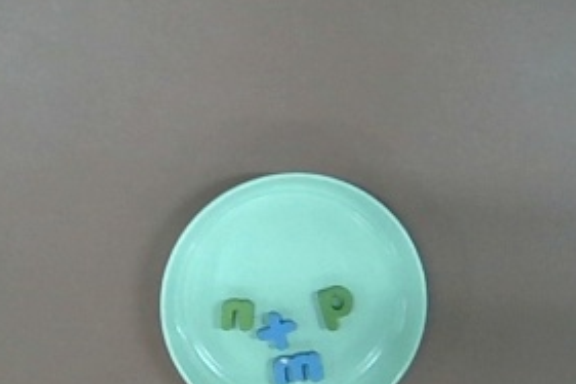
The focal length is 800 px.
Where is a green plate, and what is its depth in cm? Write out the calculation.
Position in the image: (242, 239)
Edge pixels: (160, 303), (427, 303)
Size in pixels = 427 - 160 = 267 px
Real size ≈ 20.1 cm
Distance from the camera = focal length · real size / size in pixels = 800 · 20.1 / 267 = 60.2 cm
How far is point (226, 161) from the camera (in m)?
0.608
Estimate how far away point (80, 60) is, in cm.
59.5
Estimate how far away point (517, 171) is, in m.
0.613
